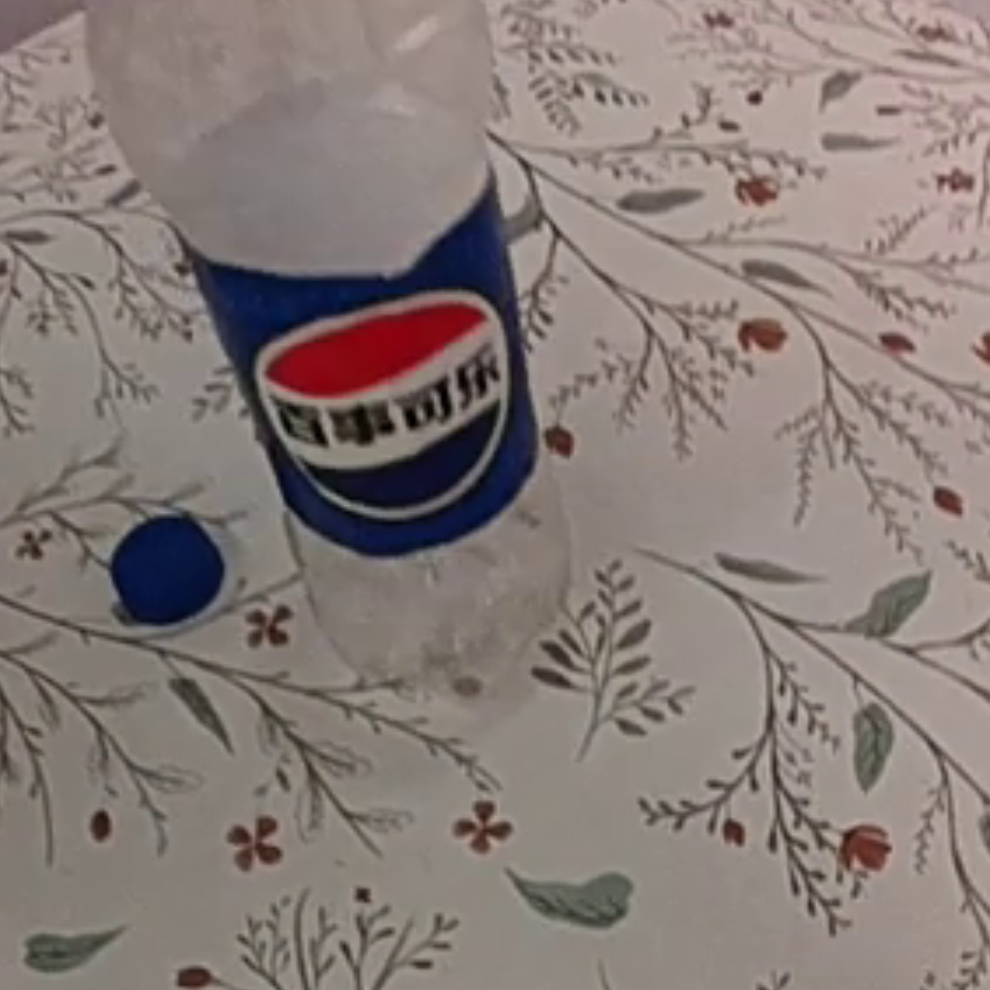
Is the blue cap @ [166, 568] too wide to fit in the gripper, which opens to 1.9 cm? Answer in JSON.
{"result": true}
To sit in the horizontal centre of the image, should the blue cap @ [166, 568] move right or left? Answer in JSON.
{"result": "right"}
